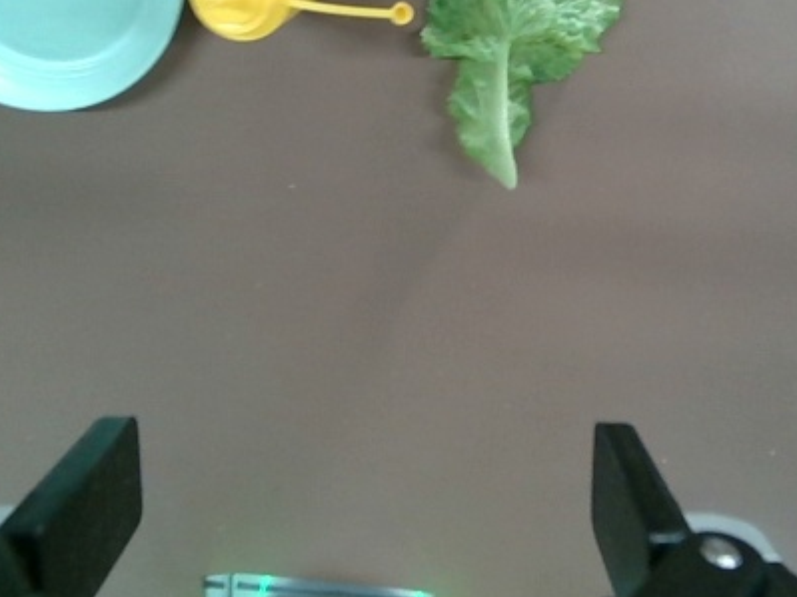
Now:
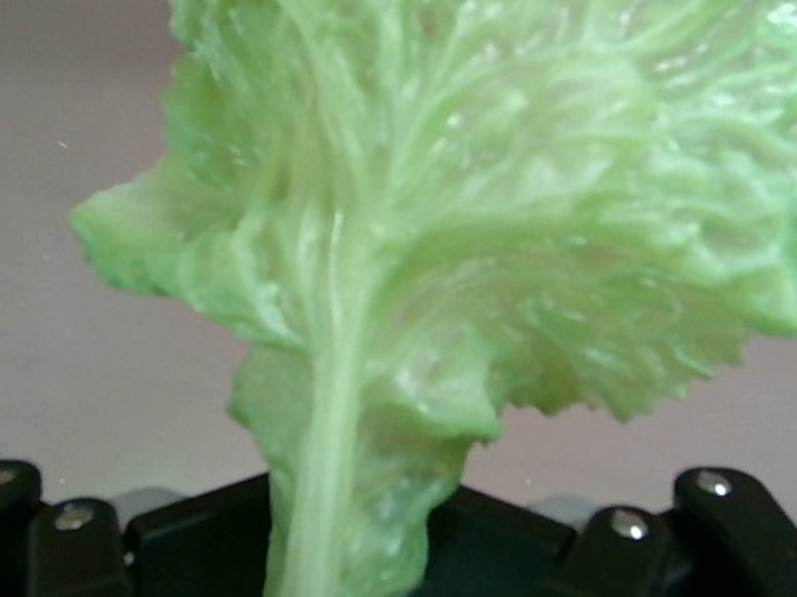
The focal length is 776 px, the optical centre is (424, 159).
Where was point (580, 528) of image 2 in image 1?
on the gripper
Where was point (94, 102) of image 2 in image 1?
[320, 151]
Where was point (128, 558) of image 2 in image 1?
on the gripper
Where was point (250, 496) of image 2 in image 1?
on the gripper
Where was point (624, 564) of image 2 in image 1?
on the gripper
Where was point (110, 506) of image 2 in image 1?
on the gripper
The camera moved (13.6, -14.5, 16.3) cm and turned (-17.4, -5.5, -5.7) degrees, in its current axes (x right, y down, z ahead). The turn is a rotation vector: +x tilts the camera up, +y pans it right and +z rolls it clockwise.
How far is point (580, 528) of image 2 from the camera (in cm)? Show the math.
Match in image 1: it moves with the camera, so can't triangulate
Depth ~ 10.7 cm
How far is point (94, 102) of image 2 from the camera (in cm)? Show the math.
Match in image 1: (320, 151)
Lens distortion: small
Corrected for the turn = (320, 151) rotated by (17.4, 5.5, 5.7) degrees = (406, -99)
Parallax in x = 406 - 94 = 312 px
Pixels from centre = 406 - 424 = -18 px
Depth = (focal length * move right - pixels from centre * move ahead) / parallax = (776 * 13.6 - (-18) * 16.3) / 312 = (10553.6 - (-293.4)) / 312 = 10847 / 312 = 34.8 cm
